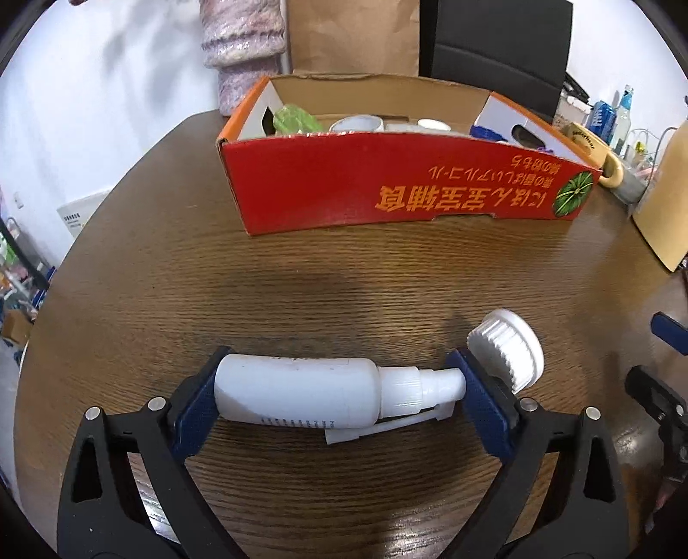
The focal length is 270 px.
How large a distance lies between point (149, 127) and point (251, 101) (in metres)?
0.467

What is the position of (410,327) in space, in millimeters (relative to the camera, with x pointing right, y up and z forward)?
(35, -28, 131)

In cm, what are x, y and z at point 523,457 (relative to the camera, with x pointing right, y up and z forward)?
(4.5, -4.6, 4.2)

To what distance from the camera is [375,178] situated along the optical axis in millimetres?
144

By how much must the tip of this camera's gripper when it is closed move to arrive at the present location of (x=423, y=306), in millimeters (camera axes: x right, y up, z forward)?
(44, 17, 8)

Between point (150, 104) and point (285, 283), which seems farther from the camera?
point (150, 104)

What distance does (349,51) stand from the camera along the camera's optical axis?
0.293 metres

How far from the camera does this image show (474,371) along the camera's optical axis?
0.086 metres

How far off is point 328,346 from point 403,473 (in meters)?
0.070

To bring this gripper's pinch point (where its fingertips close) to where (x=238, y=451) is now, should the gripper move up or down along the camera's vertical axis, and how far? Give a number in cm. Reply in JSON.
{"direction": "down", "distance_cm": 4.3}

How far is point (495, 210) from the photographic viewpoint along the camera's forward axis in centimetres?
17.7

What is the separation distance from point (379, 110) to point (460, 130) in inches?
4.71

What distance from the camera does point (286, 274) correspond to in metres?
0.150

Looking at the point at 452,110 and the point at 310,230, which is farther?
the point at 452,110

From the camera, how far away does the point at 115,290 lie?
0.458ft

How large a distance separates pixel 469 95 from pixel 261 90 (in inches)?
11.16

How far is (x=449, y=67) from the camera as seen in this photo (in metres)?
0.271

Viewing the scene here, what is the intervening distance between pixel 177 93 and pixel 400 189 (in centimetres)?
52.3

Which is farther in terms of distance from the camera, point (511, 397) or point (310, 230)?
point (310, 230)

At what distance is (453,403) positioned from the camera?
0.093 metres

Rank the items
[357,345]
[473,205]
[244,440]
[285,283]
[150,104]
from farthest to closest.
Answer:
[150,104], [473,205], [285,283], [357,345], [244,440]

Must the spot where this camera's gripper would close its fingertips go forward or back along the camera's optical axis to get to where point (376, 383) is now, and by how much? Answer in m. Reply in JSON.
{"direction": "back", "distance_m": 0.047}

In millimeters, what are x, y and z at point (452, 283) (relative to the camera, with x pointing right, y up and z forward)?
(66, -6, 148)

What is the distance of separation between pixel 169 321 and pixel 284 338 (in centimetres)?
7.2

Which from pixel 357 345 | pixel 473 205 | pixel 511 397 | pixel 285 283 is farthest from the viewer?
pixel 473 205

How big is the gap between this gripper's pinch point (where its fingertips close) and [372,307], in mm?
24

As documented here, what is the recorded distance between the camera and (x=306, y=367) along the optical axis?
8.7 cm
